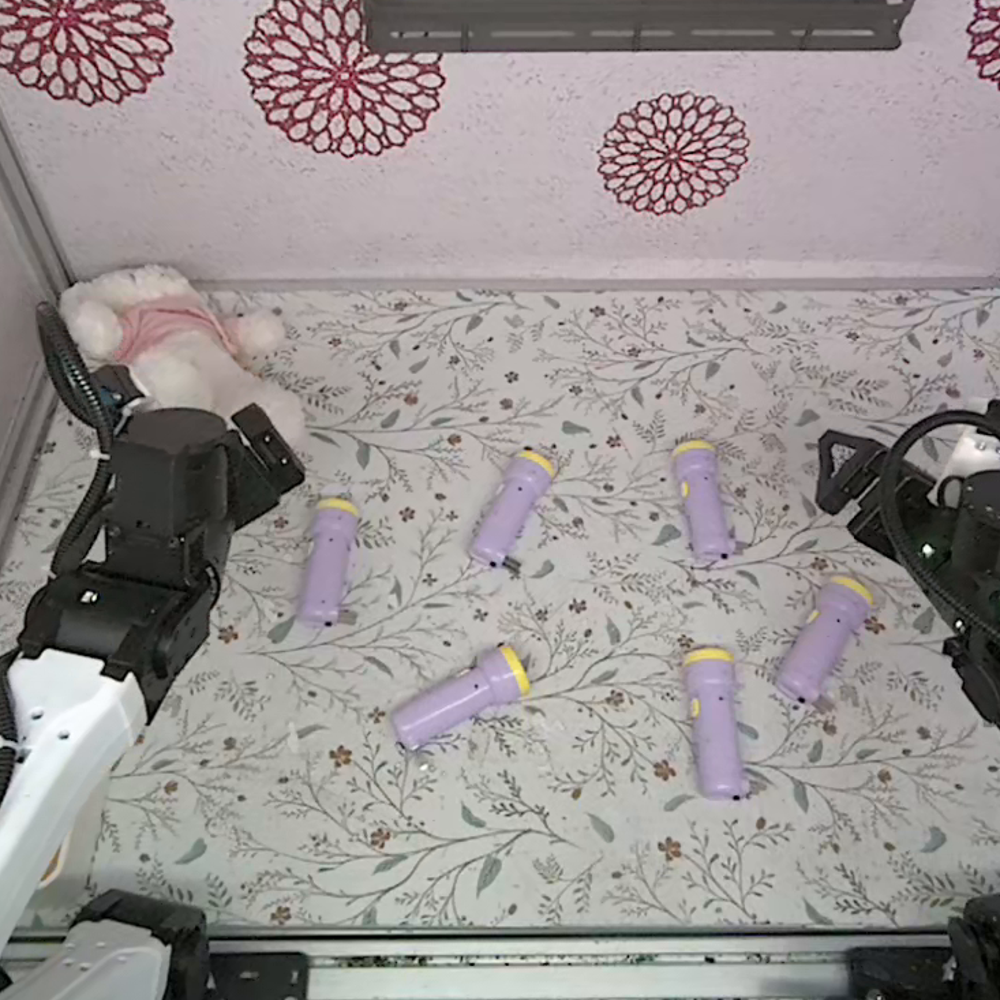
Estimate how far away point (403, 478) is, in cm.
106.2
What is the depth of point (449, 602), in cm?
97.4
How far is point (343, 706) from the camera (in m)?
0.905
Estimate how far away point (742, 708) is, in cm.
90.2
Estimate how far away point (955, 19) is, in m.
1.018
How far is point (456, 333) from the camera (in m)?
1.194
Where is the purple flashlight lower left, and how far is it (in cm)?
(506, 677), 88.5 cm
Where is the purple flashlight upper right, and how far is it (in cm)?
(696, 465), 102.6 cm
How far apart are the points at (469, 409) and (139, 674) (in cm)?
62.2
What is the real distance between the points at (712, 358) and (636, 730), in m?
0.453
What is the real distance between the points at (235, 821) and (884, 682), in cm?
58.0
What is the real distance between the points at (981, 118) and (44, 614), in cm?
103.4
